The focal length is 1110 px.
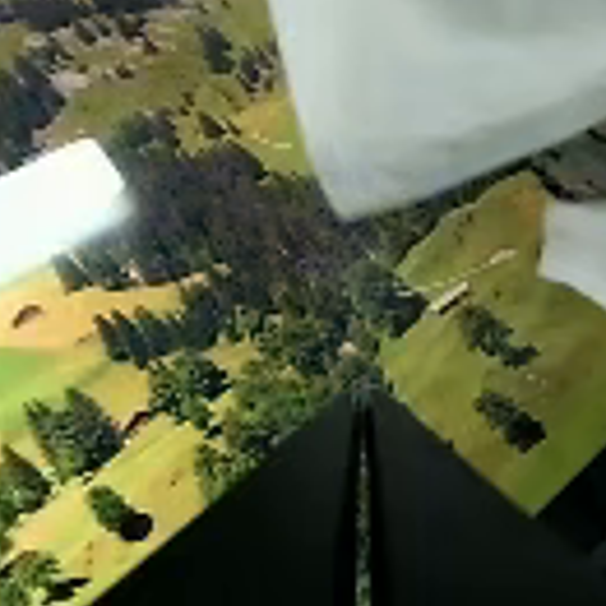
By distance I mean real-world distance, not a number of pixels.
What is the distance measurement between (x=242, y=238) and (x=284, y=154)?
0.077 m

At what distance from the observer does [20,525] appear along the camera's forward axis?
57.4 centimetres

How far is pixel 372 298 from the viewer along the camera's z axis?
0.715 m

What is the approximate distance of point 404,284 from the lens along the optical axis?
72.7 cm

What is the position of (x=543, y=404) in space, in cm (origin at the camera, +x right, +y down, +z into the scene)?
(15.5, 6.6, 71.7)

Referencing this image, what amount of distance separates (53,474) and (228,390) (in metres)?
0.113

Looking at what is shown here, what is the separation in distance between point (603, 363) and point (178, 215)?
302mm

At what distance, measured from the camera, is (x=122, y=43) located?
744 mm

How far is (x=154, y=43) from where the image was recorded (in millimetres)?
753

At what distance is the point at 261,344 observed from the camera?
67.2 cm

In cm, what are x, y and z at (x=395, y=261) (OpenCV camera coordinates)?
(6.1, -2.8, 73.4)

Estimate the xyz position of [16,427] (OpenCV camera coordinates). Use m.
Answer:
(-0.152, 0.066, 0.596)

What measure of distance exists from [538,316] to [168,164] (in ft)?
0.876

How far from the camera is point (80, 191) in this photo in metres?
0.674

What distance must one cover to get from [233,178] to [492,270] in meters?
0.187

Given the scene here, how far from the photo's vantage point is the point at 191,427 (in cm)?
63.2

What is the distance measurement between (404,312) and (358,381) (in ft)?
0.205

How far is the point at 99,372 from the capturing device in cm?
62.7
